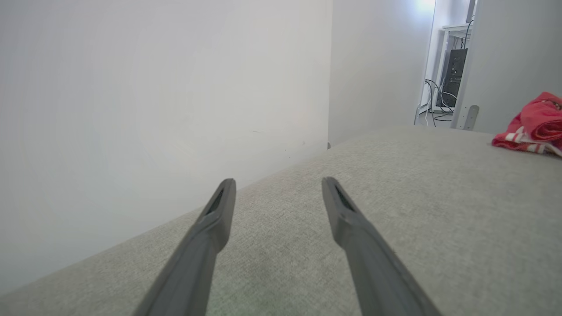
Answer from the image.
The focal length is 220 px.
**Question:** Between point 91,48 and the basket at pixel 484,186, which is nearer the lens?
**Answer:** The camera can't see the basket from here.

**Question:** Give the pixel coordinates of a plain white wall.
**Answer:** 153,109

